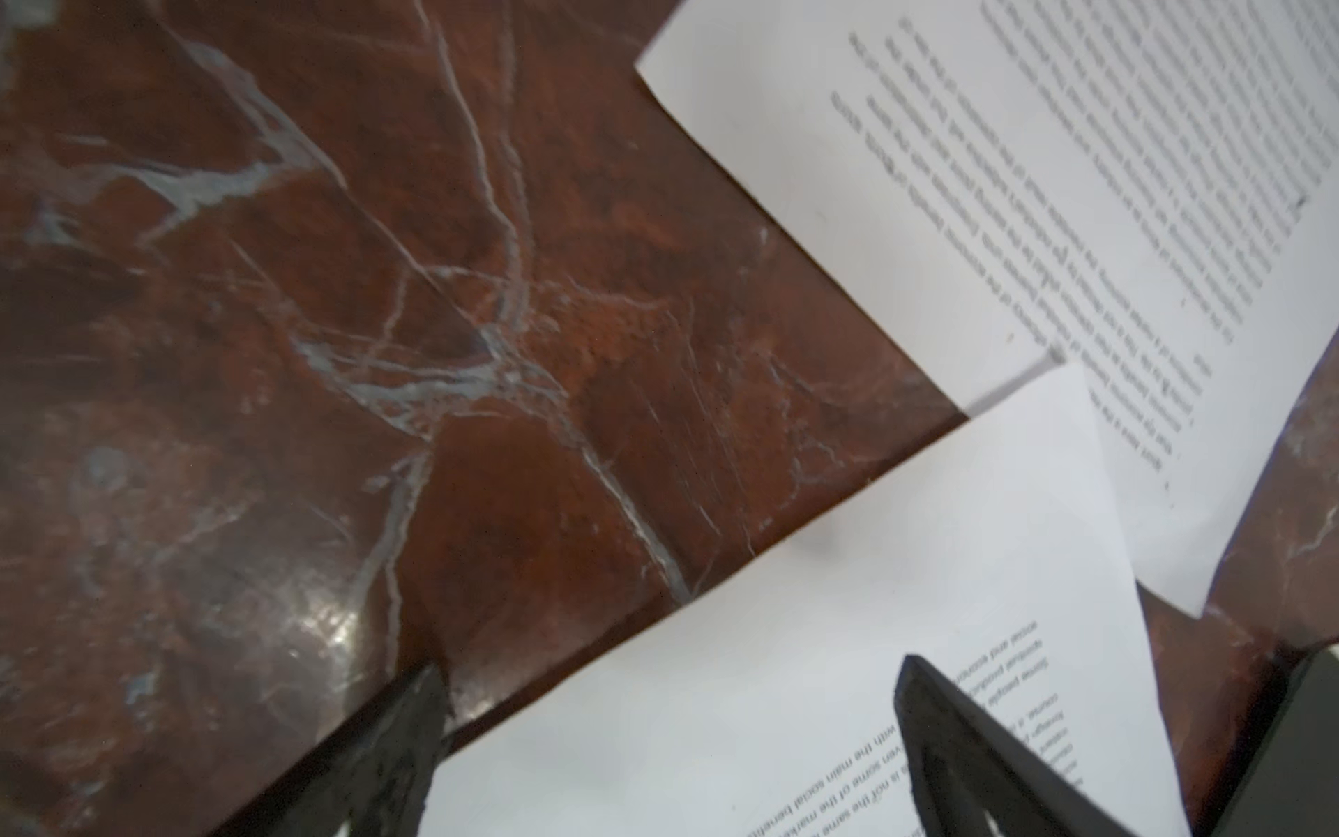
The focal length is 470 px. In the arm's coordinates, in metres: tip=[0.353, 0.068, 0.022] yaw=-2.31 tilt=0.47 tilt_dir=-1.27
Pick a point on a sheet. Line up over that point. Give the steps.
Sheet: at (727, 727)
Spot straight below the gripper: (648, 649)
Error right in the image: about 0.021 m
Error up in the image: about -0.021 m
Image right, in the arm's axes = (cos(yaw), sin(yaw)) = (cos(-2.31), sin(-2.31)) = (-0.674, -0.739)
Image up, in the arm's axes = (-sin(yaw), cos(yaw)) = (0.739, -0.674)
Move = error right * image right + error up * image up = 0.021 * (-0.674, -0.739) + (-0.021) * (0.739, -0.674) = (-0.030, -0.001) m
Goal = tip + move = (0.353, 0.068) + (-0.030, -0.001) = (0.323, 0.067) m
Length of the move = sqrt((-0.030)^2 + (-0.001)^2) = 0.030 m
Lined up before the move (within 0.02 m)? 0.030 >= 0.02, so no
